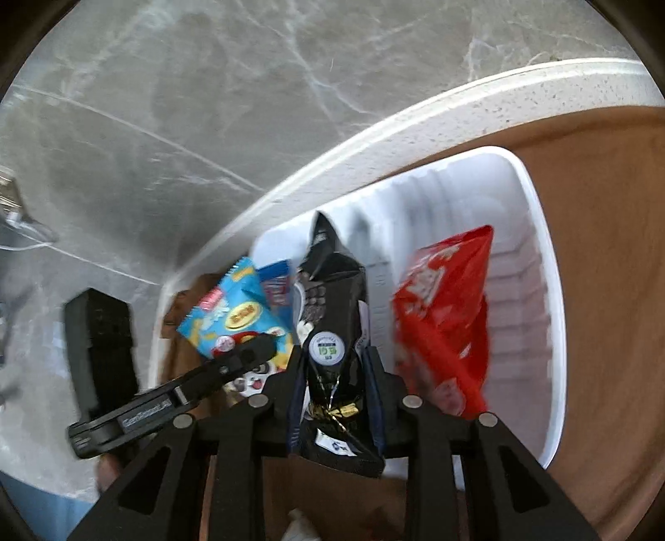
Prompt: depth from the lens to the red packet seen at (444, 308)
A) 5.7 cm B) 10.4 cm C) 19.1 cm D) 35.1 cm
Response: B

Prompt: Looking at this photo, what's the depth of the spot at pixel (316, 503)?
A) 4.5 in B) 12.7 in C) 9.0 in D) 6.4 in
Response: D

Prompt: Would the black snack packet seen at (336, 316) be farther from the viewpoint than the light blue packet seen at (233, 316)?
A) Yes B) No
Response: B

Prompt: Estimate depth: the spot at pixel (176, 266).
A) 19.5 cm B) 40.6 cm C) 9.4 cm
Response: B

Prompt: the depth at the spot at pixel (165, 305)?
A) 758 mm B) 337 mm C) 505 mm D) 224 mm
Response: C

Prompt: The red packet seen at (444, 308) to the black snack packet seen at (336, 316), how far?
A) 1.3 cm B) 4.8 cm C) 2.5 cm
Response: B

